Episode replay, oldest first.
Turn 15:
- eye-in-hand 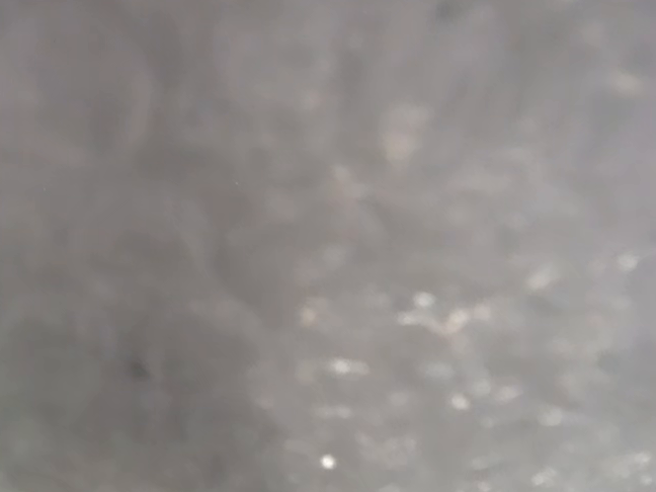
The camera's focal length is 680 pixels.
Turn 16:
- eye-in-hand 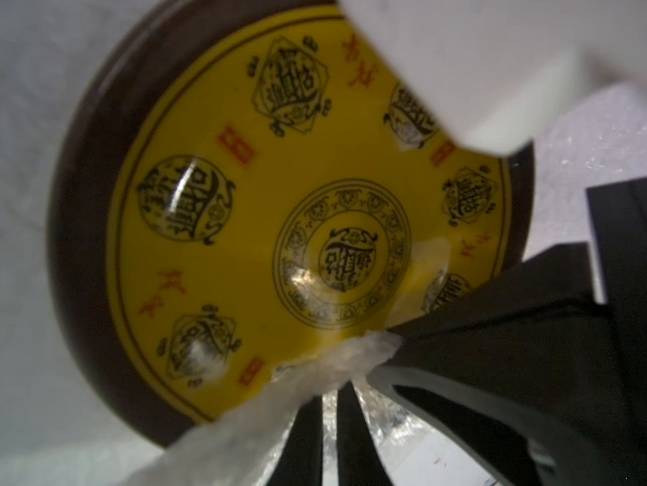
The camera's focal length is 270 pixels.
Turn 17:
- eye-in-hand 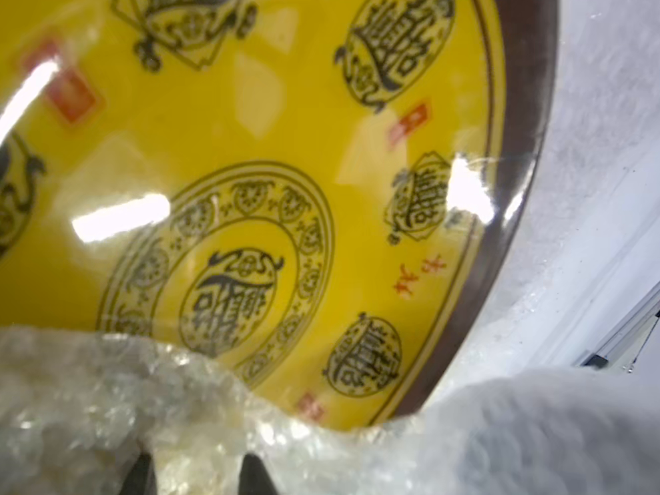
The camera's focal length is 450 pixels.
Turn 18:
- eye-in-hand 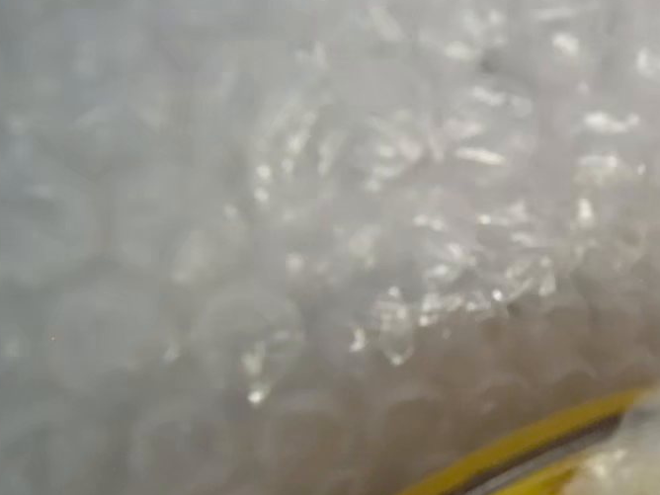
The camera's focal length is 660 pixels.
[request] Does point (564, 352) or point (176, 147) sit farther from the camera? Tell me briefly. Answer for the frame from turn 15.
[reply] Looks like point (564, 352).
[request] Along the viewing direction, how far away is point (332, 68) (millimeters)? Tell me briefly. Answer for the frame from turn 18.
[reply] 59 mm.
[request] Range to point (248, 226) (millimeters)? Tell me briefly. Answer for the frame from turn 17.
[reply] 86 mm.
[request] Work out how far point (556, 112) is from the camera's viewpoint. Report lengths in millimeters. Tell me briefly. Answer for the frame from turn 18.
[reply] Approximately 62 mm.
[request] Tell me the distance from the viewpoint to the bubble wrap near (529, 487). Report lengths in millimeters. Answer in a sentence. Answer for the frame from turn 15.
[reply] I'd say 97 mm.
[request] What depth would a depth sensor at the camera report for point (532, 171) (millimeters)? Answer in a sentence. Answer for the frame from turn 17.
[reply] It's about 167 mm away.
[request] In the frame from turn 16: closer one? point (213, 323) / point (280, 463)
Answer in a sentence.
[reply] Point (280, 463) is closer.
